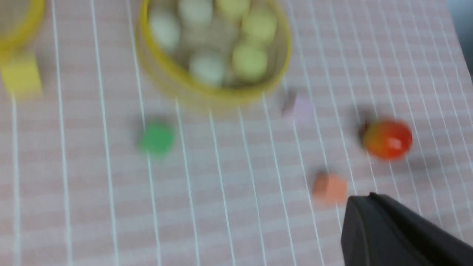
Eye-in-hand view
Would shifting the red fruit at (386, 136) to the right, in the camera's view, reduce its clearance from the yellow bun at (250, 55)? no
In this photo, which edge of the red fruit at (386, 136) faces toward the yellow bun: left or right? left
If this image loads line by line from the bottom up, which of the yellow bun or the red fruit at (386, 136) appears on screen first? the red fruit
